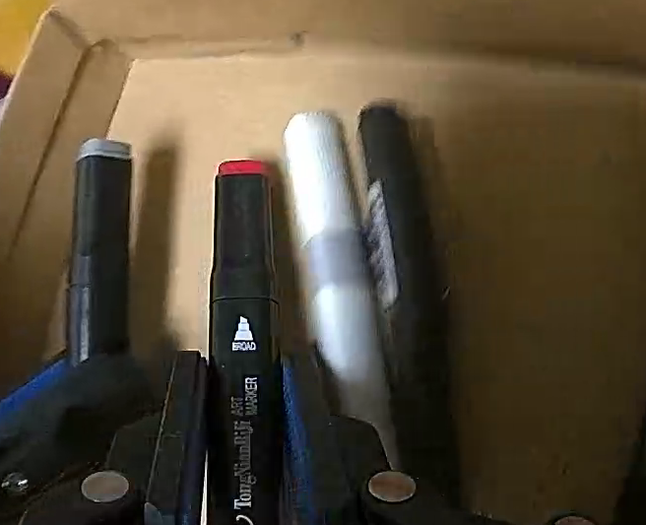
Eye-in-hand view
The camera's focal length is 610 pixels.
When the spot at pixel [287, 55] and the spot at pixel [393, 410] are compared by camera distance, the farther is the spot at pixel [287, 55].
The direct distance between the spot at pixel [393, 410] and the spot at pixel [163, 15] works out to 11 cm.
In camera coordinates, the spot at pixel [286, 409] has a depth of 11 cm.
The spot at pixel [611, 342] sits 11 cm from the camera.
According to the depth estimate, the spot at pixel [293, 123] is 14 cm from the camera.
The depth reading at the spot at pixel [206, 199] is 16 cm.
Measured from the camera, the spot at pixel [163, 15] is 15 cm away.
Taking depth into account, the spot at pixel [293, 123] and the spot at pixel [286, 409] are 7 cm apart.
